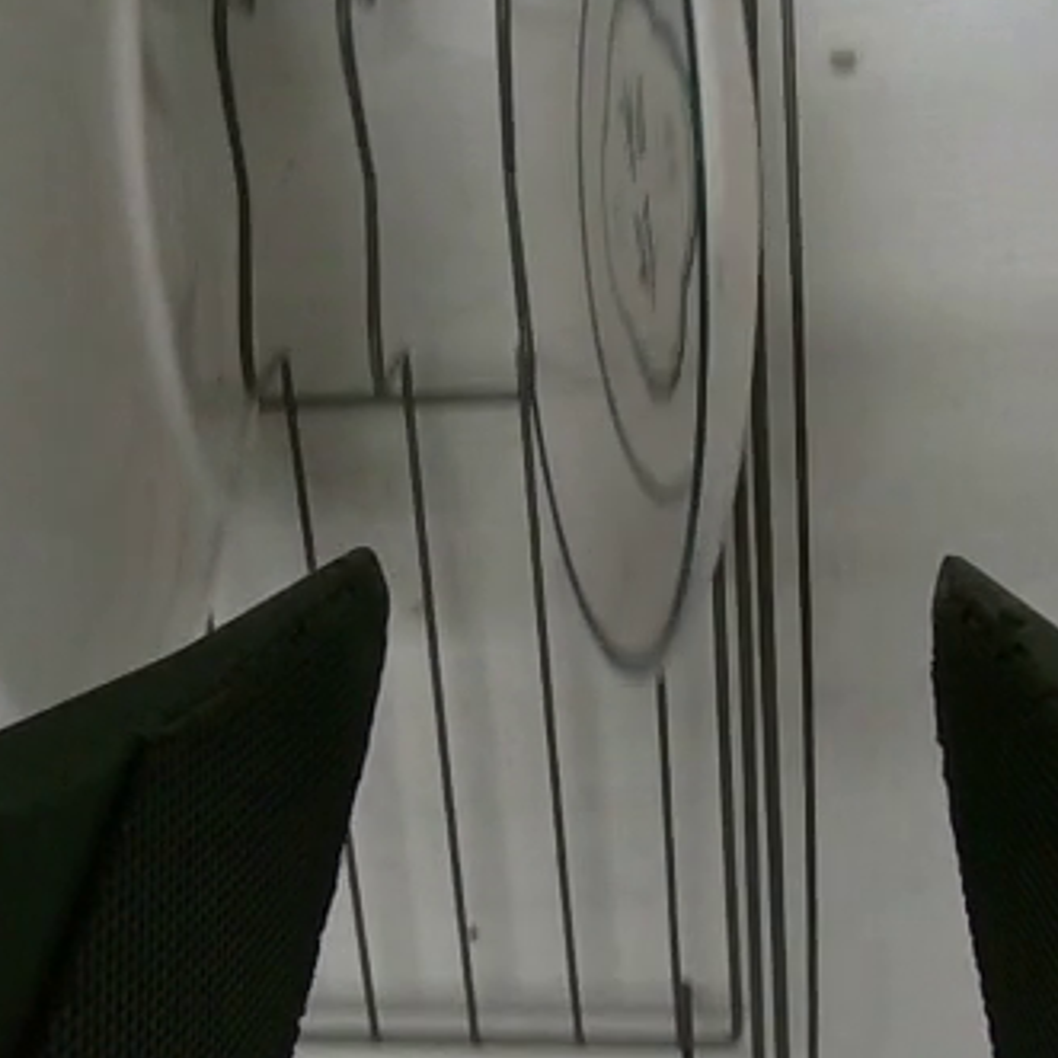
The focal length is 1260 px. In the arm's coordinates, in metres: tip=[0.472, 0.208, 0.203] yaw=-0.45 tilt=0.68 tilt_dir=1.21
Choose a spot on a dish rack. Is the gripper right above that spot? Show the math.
Dish rack: pixel (573, 938)
Going straight down, the gripper lands at: (737, 361)
Gap right in the image: about -0.048 m
Gap up in the image: about -0.177 m
Image right, in the arm's axes = (cos(yaw), sin(yaw)) = (cos(-0.45), sin(-0.45)) = (0.900, -0.435)
Image up, in the arm's axes = (-sin(yaw), cos(yaw)) = (0.435, 0.900)
Move = gap right * image right + gap up * image up = -0.048 * (0.900, -0.435) + (-0.177) * (0.435, 0.900) = (-0.120, -0.138) m
Target = tip + move = (0.472, 0.208) + (-0.120, -0.138) = (0.352, 0.070) m
Distance to move = sqrt((-0.120)^2 + (-0.138)^2) = 0.183 m
Lined up (within 0.02 m)? 0.183 >= 0.02, so no
